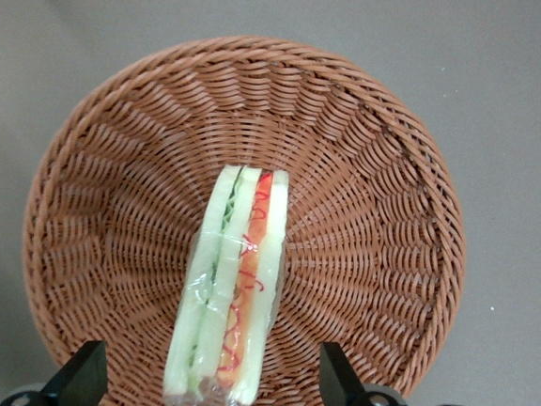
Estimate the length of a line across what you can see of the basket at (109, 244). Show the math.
Physical size: about 29.1 cm
Edge pixels: (23, 243), (464, 243)
Size in pixels = 464 - 23 = 441 px
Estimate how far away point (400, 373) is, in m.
0.25
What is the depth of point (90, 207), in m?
0.27
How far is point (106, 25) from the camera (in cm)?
26.8
